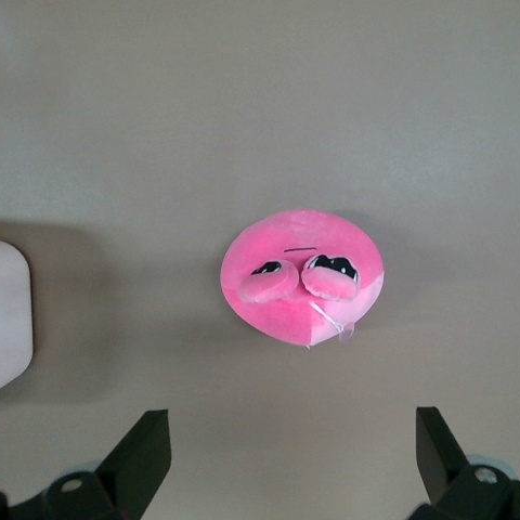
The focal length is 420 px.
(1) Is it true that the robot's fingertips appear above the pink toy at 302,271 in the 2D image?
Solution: no
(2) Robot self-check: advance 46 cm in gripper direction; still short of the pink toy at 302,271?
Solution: no
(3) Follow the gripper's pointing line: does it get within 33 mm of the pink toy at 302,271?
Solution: yes
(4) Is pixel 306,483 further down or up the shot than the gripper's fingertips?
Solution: down
